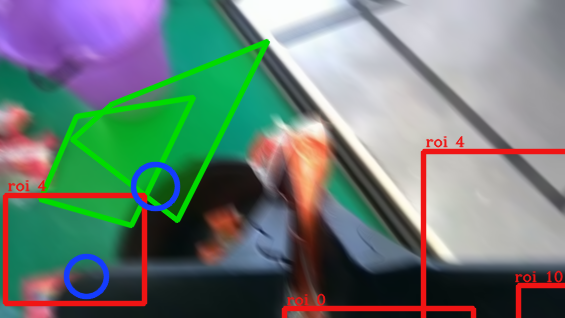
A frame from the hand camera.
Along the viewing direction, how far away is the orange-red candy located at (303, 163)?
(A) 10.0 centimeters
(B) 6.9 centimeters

(A)

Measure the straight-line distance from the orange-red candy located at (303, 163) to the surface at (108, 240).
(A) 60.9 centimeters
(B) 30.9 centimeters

(B)

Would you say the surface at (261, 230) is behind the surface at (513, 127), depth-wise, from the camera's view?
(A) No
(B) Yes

(A)

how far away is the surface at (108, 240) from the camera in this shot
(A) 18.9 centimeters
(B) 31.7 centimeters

(B)

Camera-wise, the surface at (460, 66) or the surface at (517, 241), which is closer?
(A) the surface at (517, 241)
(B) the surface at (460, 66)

(A)

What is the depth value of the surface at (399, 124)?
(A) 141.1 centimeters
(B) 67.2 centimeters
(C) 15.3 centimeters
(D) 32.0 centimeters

(A)

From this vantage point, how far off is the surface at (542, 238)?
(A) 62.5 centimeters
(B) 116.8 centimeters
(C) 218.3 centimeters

(B)

